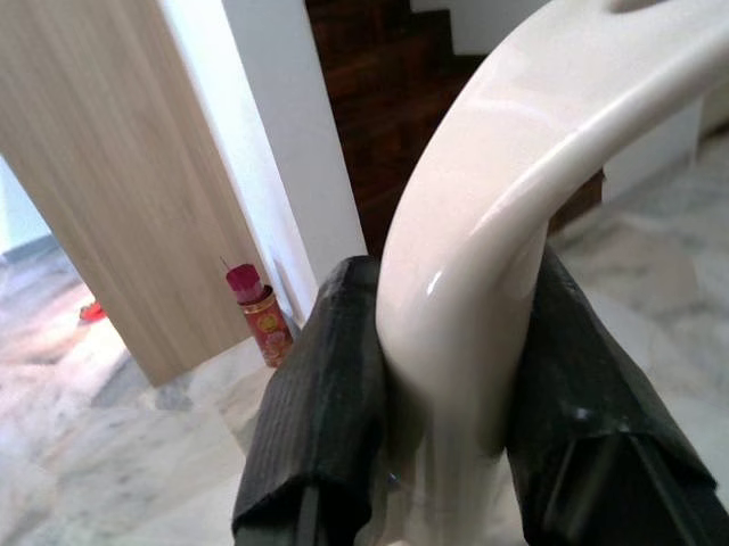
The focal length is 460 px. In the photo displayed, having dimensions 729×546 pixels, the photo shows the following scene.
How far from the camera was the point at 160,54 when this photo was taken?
3.381ft

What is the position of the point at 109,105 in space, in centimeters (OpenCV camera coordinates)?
(-56.9, -35.1, 101.2)

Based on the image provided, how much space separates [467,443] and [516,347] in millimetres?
18

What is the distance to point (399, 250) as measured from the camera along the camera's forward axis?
6.1cm

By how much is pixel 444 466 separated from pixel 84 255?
1.22 metres

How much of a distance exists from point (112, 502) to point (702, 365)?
127.0cm

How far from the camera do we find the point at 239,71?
80.6 centimetres

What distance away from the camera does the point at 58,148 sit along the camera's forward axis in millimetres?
989

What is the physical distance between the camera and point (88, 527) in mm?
943

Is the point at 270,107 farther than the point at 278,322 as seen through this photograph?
No

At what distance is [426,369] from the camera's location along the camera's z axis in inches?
2.37

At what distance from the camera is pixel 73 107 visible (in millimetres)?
979

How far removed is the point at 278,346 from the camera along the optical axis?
1.22 m

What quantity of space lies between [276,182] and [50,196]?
53.3cm

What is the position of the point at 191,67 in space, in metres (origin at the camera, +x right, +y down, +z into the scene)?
(-0.392, -0.438, 1.022)

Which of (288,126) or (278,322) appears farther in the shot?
(278,322)

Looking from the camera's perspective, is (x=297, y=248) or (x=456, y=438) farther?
(x=297, y=248)

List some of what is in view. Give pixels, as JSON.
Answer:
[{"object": "dustpan handle", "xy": [502, 228]}]
